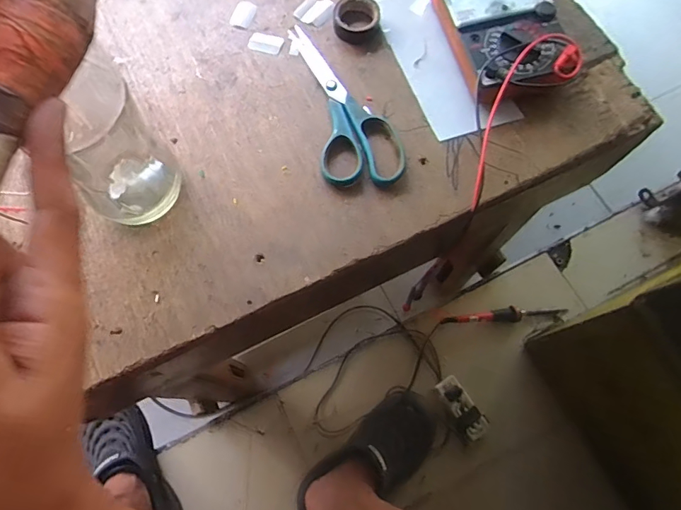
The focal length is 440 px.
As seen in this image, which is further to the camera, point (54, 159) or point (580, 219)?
point (580, 219)

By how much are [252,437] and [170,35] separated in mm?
654

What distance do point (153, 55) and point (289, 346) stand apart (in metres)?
0.69

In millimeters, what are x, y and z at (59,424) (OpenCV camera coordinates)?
(-105, 63, 160)

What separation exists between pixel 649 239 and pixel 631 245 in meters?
0.04

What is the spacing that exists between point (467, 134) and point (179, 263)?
0.965 feet

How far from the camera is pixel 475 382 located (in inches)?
35.68

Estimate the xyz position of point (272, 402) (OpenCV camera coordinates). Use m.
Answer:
(-0.127, 0.277, 0.812)

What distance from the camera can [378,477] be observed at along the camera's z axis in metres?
0.68

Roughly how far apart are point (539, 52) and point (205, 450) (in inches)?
31.13

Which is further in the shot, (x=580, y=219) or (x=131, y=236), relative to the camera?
(x=580, y=219)

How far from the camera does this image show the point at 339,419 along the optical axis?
796 millimetres

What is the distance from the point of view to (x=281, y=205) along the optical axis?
0.40 metres

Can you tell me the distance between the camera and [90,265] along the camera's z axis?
1.234 feet

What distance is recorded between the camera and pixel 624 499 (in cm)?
72.4

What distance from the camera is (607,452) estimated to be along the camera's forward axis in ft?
2.42

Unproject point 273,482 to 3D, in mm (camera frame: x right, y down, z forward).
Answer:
(-119, 399, 764)

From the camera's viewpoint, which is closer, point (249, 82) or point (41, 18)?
point (41, 18)

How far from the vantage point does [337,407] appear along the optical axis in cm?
80.7

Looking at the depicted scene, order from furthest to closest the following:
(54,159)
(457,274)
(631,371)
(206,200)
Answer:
(457,274) > (631,371) > (206,200) > (54,159)

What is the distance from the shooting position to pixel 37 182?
0.548 ft

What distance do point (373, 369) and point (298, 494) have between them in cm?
25.2

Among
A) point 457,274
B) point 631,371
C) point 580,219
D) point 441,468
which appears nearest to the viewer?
point 631,371
